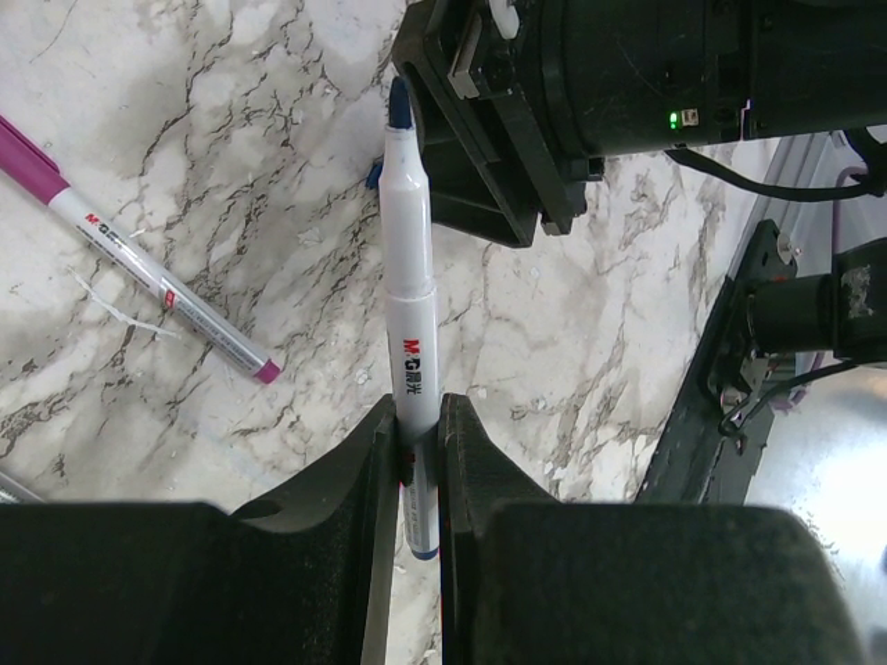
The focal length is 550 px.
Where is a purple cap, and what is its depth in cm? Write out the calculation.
Location: (29, 166)
Edge pixels: (12, 176), (37, 148)
Span in pixels = √((37 - 12)² + (176 - 148)²) = 38 px
True span ≈ 1.3 cm
Depth = focal length × true span / span in pixels = 550 × 1.3 / 38 = 18.8 cm
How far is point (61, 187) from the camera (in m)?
0.19
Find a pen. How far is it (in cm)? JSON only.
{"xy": [405, 200], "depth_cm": 9.2}
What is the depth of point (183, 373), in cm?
21.3
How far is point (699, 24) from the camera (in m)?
0.14
